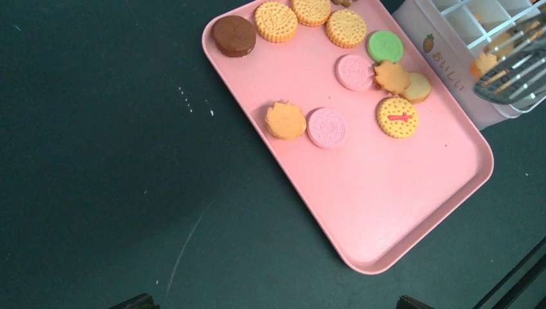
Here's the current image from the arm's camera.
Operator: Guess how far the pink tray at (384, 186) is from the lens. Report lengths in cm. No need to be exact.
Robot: roughly 29 centimeters
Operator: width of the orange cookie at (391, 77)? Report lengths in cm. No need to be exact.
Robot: roughly 4 centimeters
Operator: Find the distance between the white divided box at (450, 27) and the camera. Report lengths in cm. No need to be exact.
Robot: roughly 29 centimeters
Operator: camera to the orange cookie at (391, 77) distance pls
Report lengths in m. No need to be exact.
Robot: roughly 0.31 meters
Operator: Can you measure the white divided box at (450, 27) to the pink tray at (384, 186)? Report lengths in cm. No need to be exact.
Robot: roughly 18 centimeters
